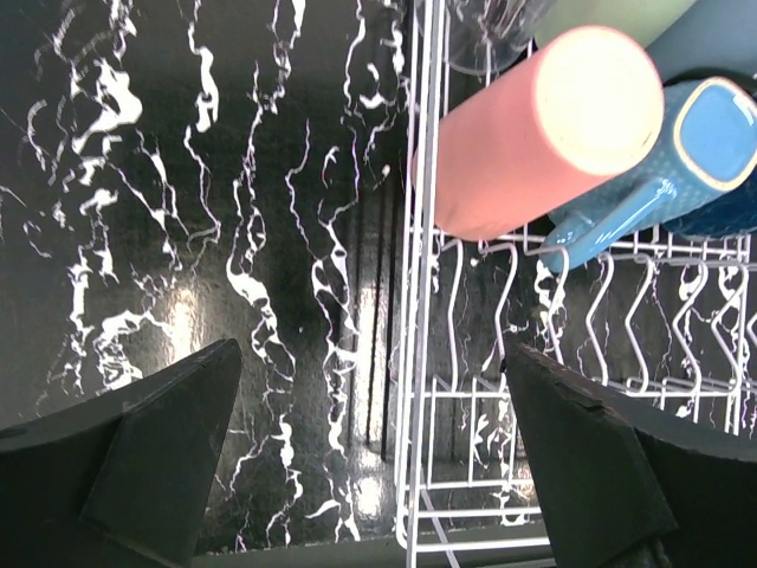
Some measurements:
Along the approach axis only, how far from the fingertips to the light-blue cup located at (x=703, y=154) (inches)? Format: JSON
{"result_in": 4.4}
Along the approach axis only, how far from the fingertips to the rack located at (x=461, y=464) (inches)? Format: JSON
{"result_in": 1.5}
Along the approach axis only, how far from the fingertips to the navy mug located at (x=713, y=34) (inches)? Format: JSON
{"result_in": 9.1}
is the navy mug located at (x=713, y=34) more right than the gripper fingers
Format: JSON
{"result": true}
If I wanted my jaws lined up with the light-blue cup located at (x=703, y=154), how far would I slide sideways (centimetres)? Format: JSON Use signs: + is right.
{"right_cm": 15.7}
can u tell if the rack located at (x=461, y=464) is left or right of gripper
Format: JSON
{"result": "right"}
